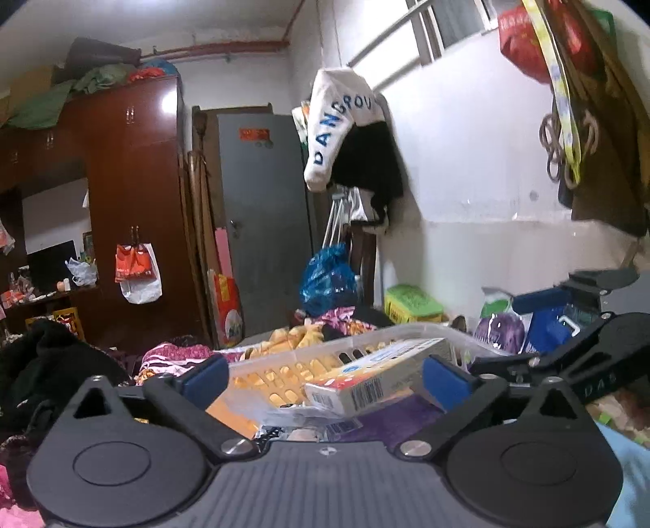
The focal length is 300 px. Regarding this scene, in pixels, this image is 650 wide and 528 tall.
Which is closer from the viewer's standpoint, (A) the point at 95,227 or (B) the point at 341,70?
(B) the point at 341,70

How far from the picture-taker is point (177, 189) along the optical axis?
1979mm

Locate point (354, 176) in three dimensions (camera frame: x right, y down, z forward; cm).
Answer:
(12.3, -47.8, 121.8)

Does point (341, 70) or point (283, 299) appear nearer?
point (341, 70)

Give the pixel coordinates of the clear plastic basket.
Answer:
(325, 349)

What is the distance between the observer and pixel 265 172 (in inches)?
97.95

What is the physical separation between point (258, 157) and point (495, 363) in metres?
2.649

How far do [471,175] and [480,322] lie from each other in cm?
52.3

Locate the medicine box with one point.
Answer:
(380, 376)

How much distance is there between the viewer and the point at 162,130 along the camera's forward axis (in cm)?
182.8

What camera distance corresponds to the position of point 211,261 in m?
2.441

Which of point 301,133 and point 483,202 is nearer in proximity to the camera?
point 483,202

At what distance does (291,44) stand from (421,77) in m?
2.082

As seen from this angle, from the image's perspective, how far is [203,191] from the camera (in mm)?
2392

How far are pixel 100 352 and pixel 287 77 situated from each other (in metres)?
2.927

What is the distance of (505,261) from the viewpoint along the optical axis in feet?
2.897

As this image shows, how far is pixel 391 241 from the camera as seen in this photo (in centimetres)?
152.2

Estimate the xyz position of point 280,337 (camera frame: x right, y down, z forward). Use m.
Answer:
(-0.180, 0.192, 1.200)

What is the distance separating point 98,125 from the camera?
1.600 meters
